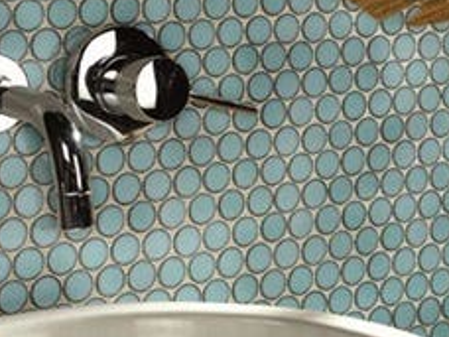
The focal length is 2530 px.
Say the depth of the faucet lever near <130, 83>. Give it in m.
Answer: 1.58 meters.
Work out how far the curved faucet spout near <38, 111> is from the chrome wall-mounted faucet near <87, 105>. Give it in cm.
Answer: 8 centimeters.
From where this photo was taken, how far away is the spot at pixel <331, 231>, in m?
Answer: 1.76 meters.
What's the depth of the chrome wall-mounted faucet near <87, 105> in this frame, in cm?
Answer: 163 centimeters.
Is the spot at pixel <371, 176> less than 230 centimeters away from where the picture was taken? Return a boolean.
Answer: True
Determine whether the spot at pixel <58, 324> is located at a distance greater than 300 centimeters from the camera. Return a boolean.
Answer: False
